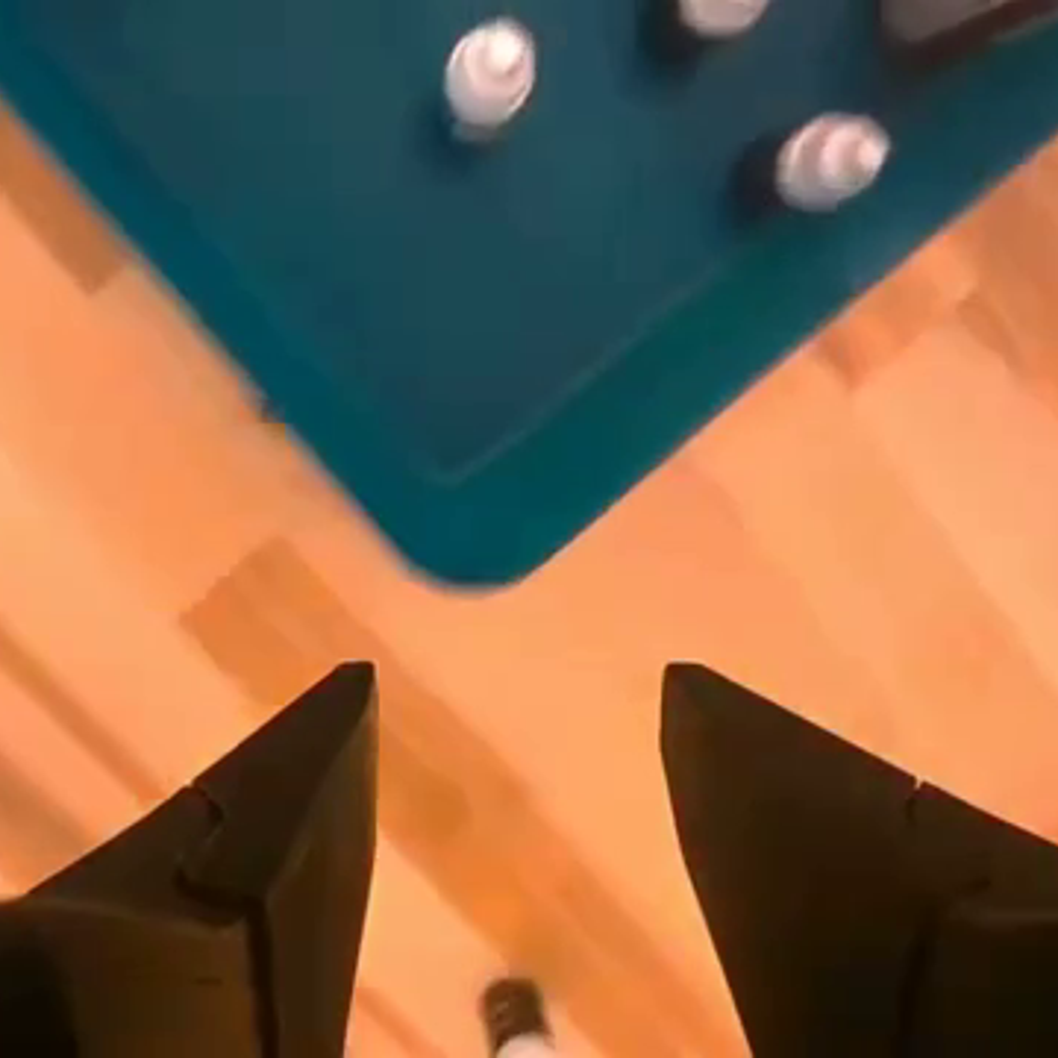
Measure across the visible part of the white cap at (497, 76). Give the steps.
Real size ≈ 1.8 cm
Edges: (445, 76), (533, 76)
Size in pixels = 533 − 445 = 88 px
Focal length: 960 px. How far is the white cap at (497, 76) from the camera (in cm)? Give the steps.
Distance from the camera = focal length × real size ÷ size in pixels = 960 × 1.8 ÷ 88 = 19.6 cm
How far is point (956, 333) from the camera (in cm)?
25.5
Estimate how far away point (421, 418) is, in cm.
25.2
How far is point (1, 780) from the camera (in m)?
0.265
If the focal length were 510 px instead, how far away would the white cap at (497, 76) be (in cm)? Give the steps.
Distance from the camera = focal length × real size ÷ size in pixels = 510 × 1.8 ÷ 88 = 10.4 cm
